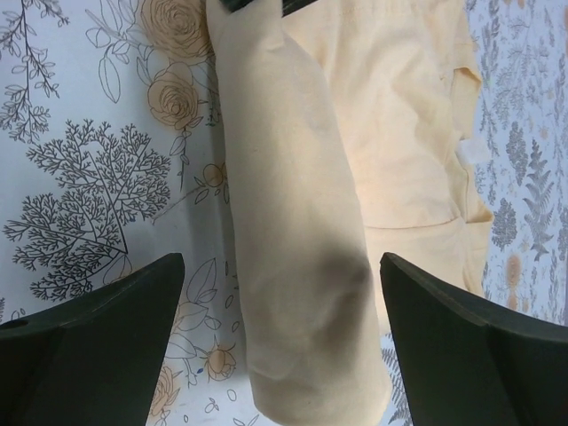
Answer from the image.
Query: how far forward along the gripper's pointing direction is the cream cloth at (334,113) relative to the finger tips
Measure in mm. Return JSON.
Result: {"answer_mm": 65}
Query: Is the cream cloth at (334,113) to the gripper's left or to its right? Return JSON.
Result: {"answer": "right"}
